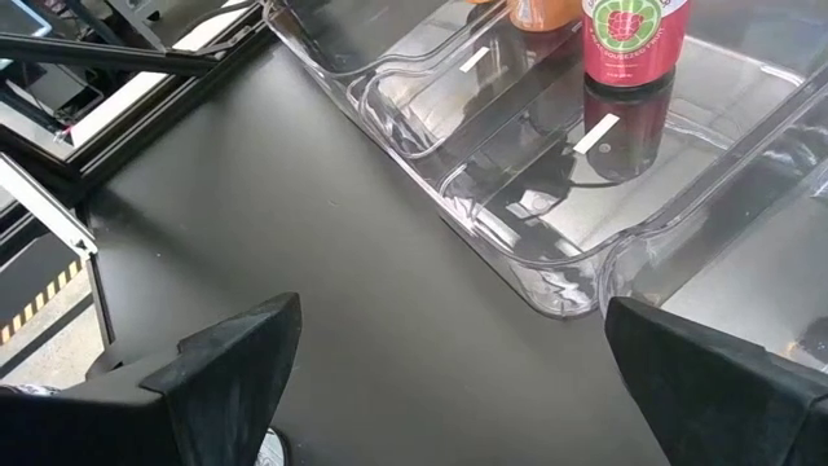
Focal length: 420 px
Lateral offset direction of the can at pixel column 634, row 27 relative to the TCP: left or right? Reply in plain English. From the hand's current position, the can at pixel column 634, row 27 is to the right.
Along the line the hand is pointing, how far ahead of the fingertips does the can at pixel column 634, row 27 lie? Reply in plain English. The approach depth from the fingertips to the can at pixel column 634, row 27 is about 19 cm.
